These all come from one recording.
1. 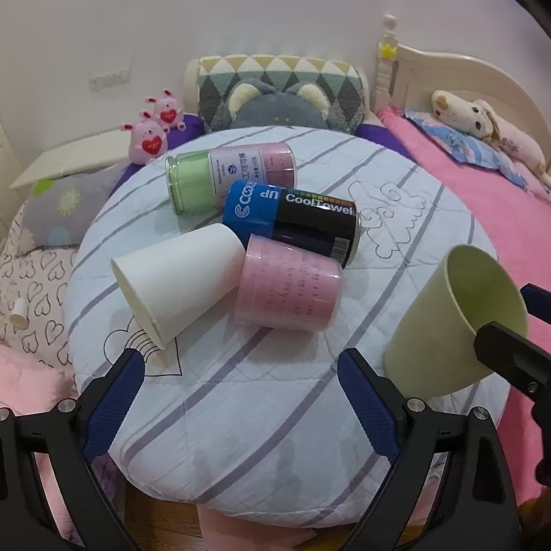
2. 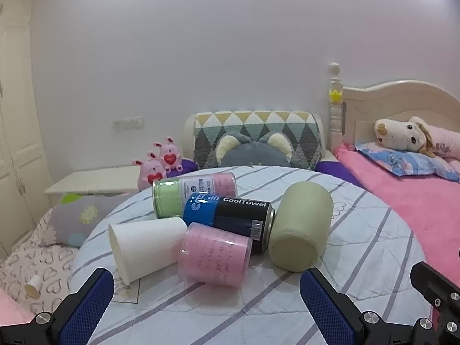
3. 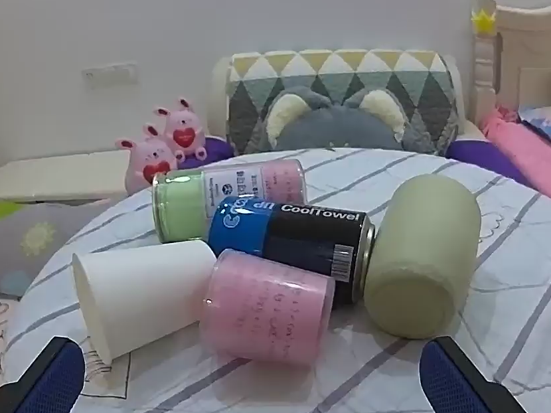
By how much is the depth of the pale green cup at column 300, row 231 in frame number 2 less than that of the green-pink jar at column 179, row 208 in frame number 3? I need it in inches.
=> 4.8
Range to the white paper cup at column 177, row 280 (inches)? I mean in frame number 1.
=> 6.3
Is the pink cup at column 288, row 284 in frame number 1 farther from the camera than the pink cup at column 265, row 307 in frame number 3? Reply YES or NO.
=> NO
